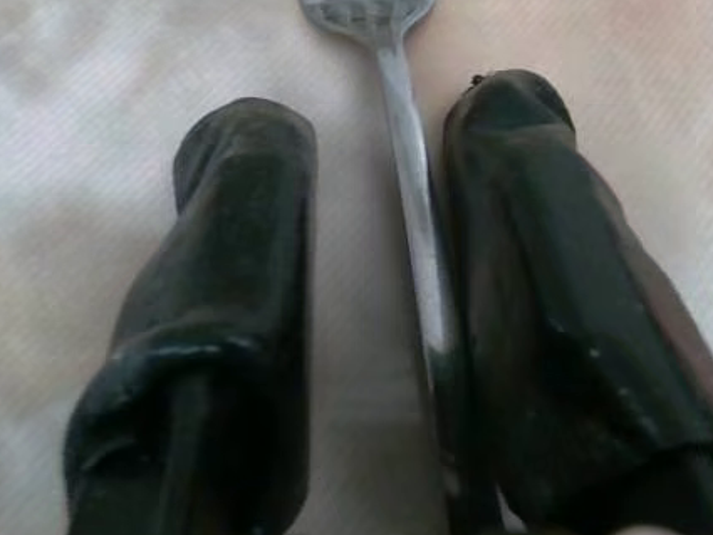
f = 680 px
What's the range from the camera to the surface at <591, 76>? 10.7 centimeters
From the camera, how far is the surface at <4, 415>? 9.0 centimeters
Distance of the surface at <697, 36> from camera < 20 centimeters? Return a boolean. true
